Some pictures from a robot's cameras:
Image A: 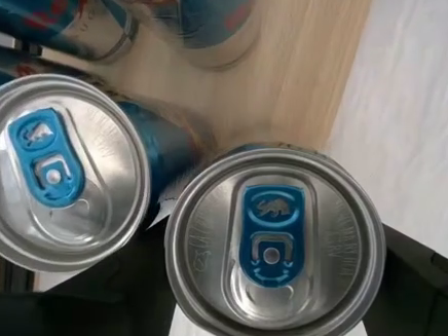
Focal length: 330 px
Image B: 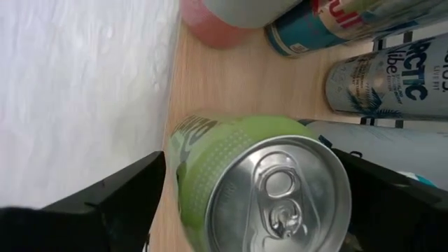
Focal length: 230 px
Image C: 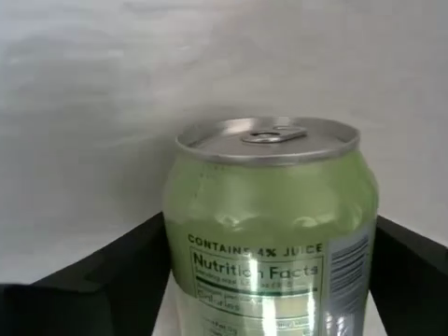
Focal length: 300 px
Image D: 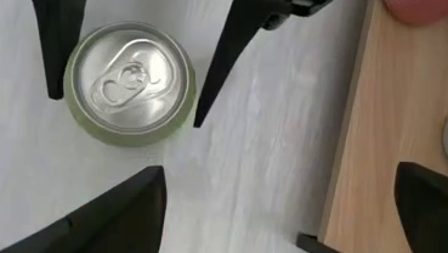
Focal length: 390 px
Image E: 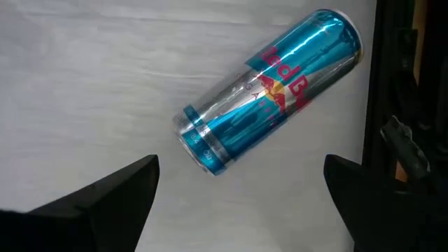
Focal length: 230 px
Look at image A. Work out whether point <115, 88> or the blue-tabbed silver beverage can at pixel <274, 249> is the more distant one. point <115, 88>
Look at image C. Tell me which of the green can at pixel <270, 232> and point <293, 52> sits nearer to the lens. green can at pixel <270, 232>
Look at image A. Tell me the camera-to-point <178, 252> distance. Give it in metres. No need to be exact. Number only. 0.08
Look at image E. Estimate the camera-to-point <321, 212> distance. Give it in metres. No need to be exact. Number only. 0.21
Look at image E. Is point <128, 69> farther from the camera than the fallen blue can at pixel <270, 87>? yep
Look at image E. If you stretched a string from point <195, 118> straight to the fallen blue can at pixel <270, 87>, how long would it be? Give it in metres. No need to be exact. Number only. 0.05
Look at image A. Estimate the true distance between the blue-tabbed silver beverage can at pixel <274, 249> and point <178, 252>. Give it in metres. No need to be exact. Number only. 0.02
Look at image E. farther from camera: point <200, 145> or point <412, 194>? point <200, 145>
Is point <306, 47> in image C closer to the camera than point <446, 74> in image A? yep
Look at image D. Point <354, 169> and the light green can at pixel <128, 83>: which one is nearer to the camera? light green can at pixel <128, 83>
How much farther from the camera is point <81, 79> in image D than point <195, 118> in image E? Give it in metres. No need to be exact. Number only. 0.06
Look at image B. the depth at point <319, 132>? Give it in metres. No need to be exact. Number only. 0.14
